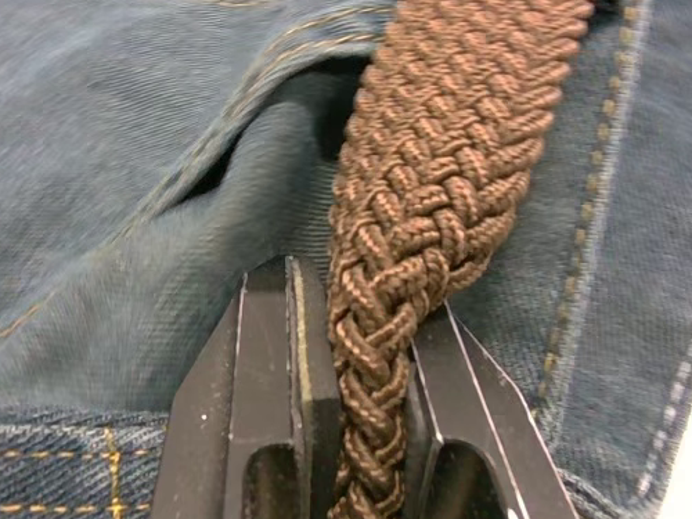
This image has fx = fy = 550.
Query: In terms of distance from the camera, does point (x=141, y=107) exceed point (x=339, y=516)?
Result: Yes
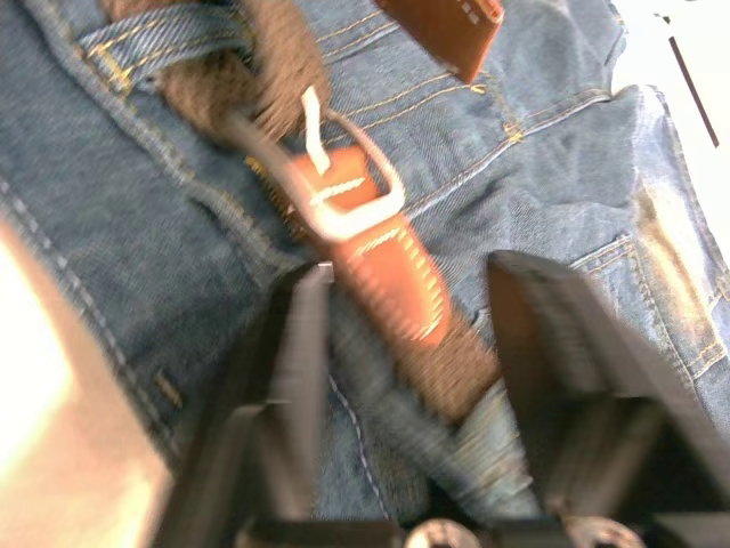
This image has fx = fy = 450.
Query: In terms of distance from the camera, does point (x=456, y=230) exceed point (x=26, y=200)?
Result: Yes
